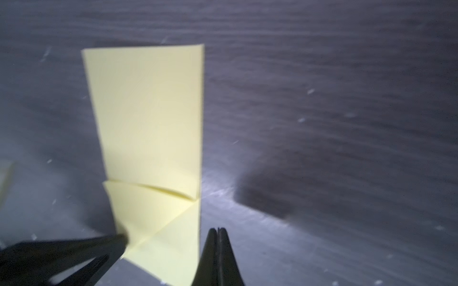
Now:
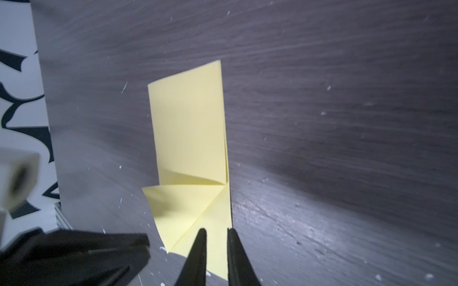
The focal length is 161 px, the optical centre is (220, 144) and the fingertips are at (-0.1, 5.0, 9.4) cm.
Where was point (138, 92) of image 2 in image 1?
[68, 64]
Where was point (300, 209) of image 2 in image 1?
[268, 220]
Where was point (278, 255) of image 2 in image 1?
[243, 264]
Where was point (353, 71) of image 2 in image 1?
[338, 75]
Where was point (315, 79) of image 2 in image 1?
[297, 78]
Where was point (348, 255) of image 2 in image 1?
[311, 264]
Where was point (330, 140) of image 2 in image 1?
[306, 150]
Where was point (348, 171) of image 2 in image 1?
[320, 184]
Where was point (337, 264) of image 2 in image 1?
[300, 273]
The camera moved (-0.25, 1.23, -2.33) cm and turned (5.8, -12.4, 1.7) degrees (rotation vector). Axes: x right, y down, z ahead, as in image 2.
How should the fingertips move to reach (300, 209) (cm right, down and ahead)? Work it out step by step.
In image 1: (268, 220)
Lens distortion: small
Without the rotation = (268, 220) rotated by (-5.8, 12.4, -1.7) degrees = (317, 248)
Parallax in y = 248 - 209 = 39 px
Pixels from centre = 248 - 144 = 104 px
Depth = (focal length * move down - pixels from centre * move ahead) / parallax = (161 * 1.23 - 104 * (-2.33)) / 39 = (198.03 - (-242.32)) / 39 = 440.35 / 39 = 11.3 cm
Right of the camera ~ 5.7 cm
Down from the camera ~ 4.3 cm
Offset = (right, down, depth) - fingertips = (5.7, 4.3, 11.3) - (-0.1, 5.0, 9.4) = (5.8, -0.7, 1.9) cm
Is that point where the fingertips would close? no
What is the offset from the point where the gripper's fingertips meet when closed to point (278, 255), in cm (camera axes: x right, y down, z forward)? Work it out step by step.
In image 1: (243, 264)
Lens distortion: small
Without the rotation = (243, 264) rotated by (-5.8, 12.4, -1.7) degrees = (289, 299)
Parallax in y = 299 - 255 = 44 px
Pixels from centre = 299 - 144 = 155 px
Depth = (focal length * move down - pixels from centre * move ahead) / parallax = (161 * 1.23 - 155 * (-2.33)) / 44 = (198.03 - (-361.15)) / 44 = 559.18 / 44 = 12.7 cm
Right of the camera ~ 4.6 cm
Down from the camera ~ 8.3 cm
Offset = (right, down, depth) - fingertips = (4.6, 8.3, 12.7) - (-0.1, 5.0, 9.4) = (4.7, 3.3, 3.3) cm
Is that point where the fingertips would close? no
